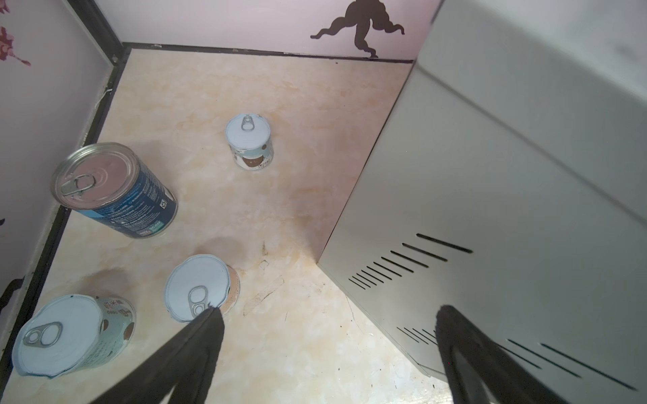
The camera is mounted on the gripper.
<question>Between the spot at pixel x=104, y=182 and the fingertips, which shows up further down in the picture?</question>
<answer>the fingertips</answer>
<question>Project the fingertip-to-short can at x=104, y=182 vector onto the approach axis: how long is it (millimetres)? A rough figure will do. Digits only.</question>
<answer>184</answer>
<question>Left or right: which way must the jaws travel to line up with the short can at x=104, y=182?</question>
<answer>left</answer>
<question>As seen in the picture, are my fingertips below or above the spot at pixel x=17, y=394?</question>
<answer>above</answer>
